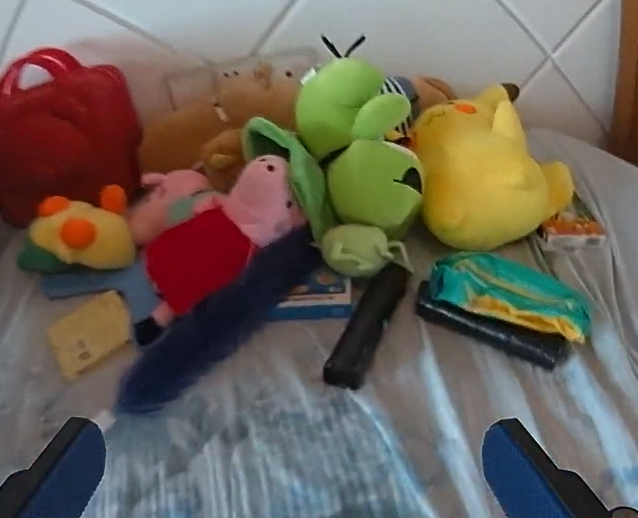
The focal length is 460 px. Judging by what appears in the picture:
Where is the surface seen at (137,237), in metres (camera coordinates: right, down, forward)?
(-0.236, -0.031, 0.571)

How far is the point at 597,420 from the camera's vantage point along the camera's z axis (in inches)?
12.45

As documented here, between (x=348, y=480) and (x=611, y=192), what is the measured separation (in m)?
0.558

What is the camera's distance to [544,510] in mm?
74

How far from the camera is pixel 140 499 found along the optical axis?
31.3cm

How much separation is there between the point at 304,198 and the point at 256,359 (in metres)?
0.161

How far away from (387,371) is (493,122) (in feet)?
1.021

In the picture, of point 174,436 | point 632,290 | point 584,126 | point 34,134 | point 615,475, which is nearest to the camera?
point 615,475

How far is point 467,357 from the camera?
39.3 centimetres

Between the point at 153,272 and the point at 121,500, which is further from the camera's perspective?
the point at 153,272

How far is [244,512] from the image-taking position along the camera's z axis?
0.990 ft

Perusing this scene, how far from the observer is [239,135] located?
1.770 feet

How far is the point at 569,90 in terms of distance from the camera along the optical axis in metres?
0.786

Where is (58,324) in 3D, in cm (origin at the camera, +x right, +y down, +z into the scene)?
(-30.9, 7.4, 48.3)

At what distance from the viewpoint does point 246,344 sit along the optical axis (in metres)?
0.439

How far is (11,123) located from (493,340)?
2.394 ft

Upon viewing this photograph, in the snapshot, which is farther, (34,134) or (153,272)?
(34,134)

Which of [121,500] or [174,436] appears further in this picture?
[174,436]

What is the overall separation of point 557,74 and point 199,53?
0.667m

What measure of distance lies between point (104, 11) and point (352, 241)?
1.949 feet

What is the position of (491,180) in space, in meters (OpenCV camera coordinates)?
(0.177, -0.082, 0.447)

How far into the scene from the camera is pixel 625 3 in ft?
1.986

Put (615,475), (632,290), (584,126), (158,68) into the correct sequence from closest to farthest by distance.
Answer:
(615,475)
(632,290)
(158,68)
(584,126)
